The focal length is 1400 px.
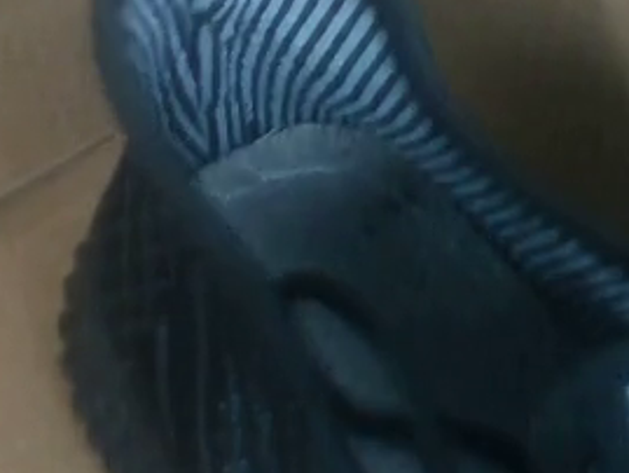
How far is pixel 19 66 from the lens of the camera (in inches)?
9.22

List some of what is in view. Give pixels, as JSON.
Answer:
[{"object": "shoe", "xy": [312, 371]}]

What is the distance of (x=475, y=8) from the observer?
23.9cm

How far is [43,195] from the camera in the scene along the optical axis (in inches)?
10.45

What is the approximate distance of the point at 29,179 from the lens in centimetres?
26.3

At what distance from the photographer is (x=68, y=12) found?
23.1 cm

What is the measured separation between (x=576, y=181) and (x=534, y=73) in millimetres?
20

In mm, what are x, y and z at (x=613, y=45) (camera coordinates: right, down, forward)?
(45, -29, 210)

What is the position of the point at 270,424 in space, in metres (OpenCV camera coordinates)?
(-0.005, 0.023, 0.170)

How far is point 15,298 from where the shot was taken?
0.261 m

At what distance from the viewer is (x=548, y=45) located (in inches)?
8.87

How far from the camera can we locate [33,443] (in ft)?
0.809
